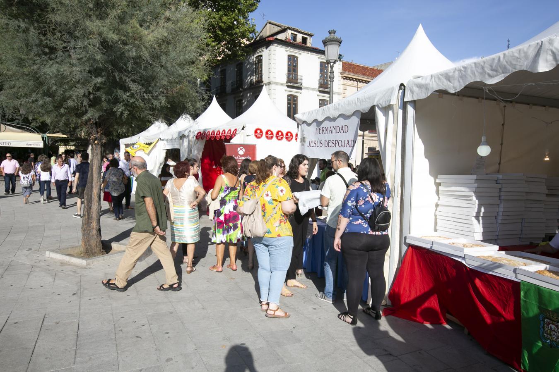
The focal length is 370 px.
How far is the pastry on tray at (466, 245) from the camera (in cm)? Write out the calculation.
Endpoints: (449, 244), (484, 244)
Real span ≈ 35.8 cm
Span in pixels = 484 - 449 = 35 px
Distance = focal length * real span / span in pixels = 370 * 35.8 / 35 = 378.5 cm
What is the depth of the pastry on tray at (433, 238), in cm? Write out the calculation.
Endpoints: (420, 237), (450, 237)
Real span ≈ 34.5 cm
Span in pixels = 450 - 420 = 30 px
Distance = focal length * real span / span in pixels = 370 * 34.5 / 30 = 425.5 cm
